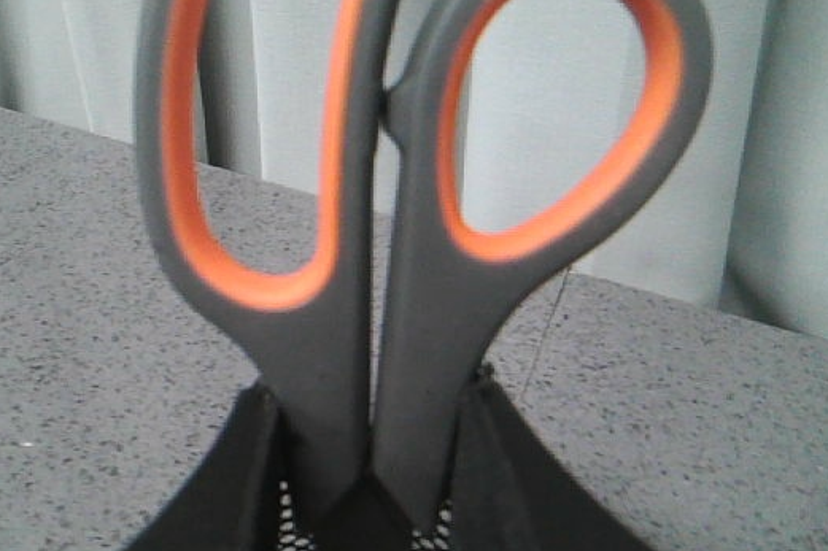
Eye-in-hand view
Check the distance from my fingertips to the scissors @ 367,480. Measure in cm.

1.0cm.

